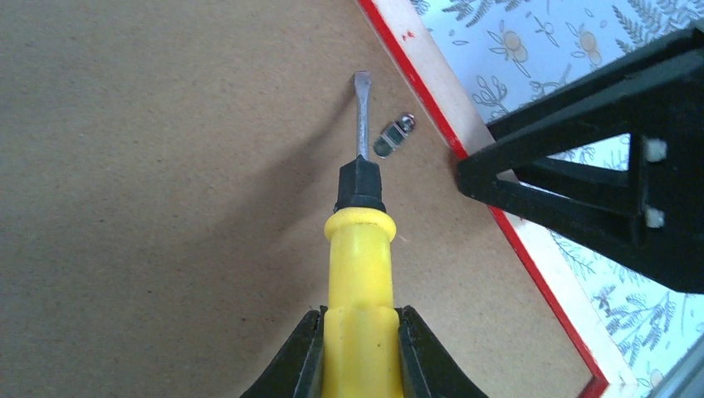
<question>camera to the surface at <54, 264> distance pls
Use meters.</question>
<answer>0.100 m</answer>
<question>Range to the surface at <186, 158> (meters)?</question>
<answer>0.114 m</answer>
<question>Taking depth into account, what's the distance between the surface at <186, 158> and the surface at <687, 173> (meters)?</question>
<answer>0.142 m</answer>
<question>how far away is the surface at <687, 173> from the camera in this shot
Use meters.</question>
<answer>0.092 m</answer>
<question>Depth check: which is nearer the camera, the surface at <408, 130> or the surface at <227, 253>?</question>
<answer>The surface at <227, 253></answer>
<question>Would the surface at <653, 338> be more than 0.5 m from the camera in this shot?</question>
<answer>No</answer>
